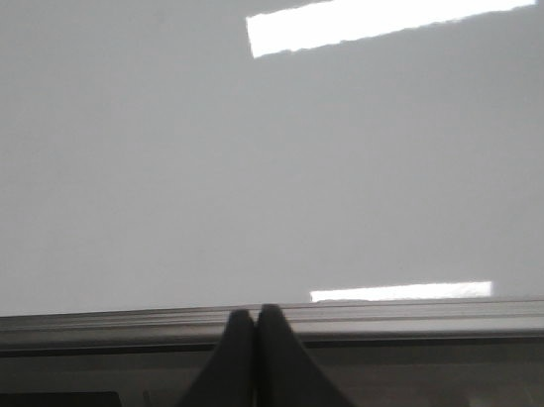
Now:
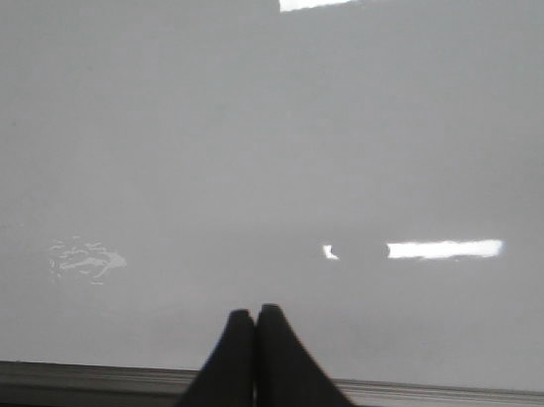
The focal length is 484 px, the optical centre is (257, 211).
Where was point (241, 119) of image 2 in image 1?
[181, 23]
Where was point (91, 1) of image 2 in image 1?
out of view
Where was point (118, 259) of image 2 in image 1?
[40, 189]
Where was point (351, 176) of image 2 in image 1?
[304, 72]
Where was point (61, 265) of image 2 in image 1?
out of view
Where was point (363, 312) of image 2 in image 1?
[324, 222]
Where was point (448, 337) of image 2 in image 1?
[425, 240]
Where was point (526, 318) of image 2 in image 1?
[514, 209]
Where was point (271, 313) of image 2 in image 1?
on the gripper
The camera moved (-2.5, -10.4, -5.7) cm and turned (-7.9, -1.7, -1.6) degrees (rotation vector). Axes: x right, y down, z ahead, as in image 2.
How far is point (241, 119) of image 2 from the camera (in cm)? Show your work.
Match in image 1: (181, 23)
Lens distortion: small
Corrected for the turn = (181, 23) rotated by (7.9, 1.7, 1.6) degrees = (198, -60)
Shift in y = -60 - 119 = -179 px
Pixels from centre = -60 - 211 = -271 px
Depth = (focal length * move down - pixels from centre * move ahead) / shift = (484 * (-10.4) - (-271) * (-5.7)) / (-179) = (-5033.6 - 1544.7) / (-179) = -6578.3 / (-179) = 36.8 cm
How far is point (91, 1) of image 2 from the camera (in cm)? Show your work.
Match in image 1: out of view, so can't triangulate
Depth ~ 40.1 cm
